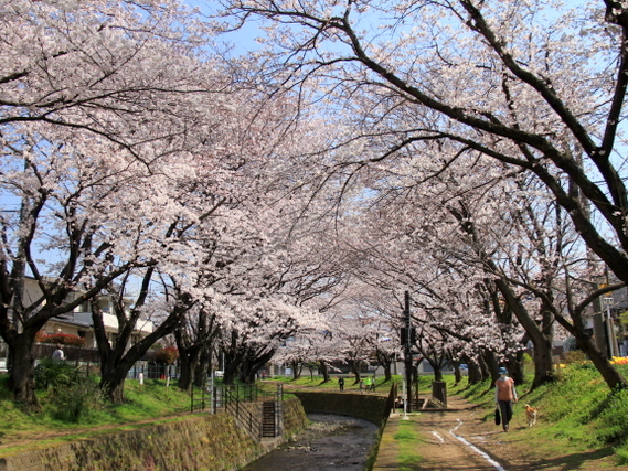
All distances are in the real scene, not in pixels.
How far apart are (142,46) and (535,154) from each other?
7.27m

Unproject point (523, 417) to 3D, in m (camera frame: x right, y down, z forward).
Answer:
(5.21, 4.52, 14.54)

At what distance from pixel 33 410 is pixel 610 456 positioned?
11275 millimetres

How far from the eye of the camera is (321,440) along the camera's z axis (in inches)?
982

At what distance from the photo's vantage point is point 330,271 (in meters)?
25.0

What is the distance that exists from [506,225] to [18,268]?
1239 cm

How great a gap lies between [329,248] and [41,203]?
12.3 m

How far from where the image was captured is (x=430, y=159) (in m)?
13.8

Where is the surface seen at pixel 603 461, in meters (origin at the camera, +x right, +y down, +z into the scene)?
(3.72, 2.91, 7.55)

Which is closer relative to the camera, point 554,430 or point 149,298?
point 554,430

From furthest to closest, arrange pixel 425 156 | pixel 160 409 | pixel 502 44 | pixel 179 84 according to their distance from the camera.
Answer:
pixel 160 409 > pixel 425 156 > pixel 179 84 > pixel 502 44

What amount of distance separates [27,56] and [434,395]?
792 inches

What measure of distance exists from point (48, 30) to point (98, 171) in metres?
4.57

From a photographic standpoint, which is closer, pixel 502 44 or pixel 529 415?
pixel 502 44

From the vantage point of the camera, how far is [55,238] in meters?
16.7

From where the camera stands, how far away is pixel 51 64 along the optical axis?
8.07 meters

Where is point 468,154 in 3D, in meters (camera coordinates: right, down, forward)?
(4.18, -2.18, 15.85)

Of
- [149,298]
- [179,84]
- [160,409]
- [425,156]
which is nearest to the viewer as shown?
[179,84]

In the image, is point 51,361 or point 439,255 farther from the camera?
point 439,255

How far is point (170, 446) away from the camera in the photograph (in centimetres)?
1302

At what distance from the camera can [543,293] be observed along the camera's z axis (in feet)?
44.5

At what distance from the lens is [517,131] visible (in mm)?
7155

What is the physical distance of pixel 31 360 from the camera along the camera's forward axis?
1321 centimetres
